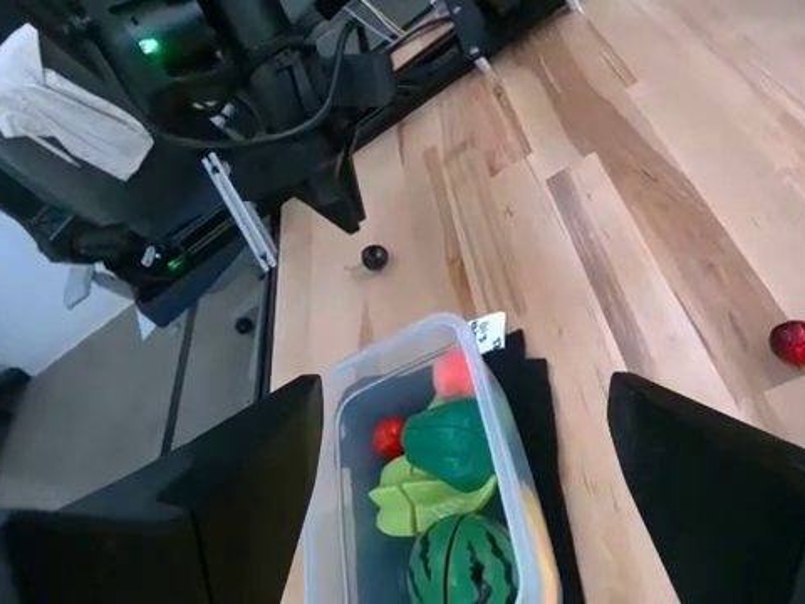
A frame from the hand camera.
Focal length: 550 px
the red cherry at <386, 426> lateral position vs fingertips (centimetres; count left as positive)	3
axial distance tip to the red cherry at <386, 426> (centimetres)	21
Up/down to aim the gripper at the red cherry at <386, 426> (camera frame)	down
